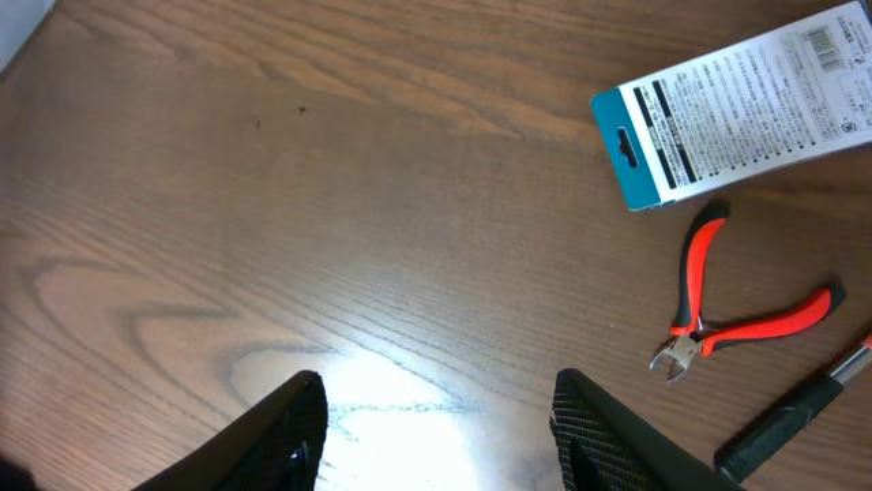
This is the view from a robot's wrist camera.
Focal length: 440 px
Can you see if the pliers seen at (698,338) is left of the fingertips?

no

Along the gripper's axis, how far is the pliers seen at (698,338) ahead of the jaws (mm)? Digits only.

147

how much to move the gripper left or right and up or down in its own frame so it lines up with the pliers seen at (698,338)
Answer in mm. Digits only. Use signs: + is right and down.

(160, 91)

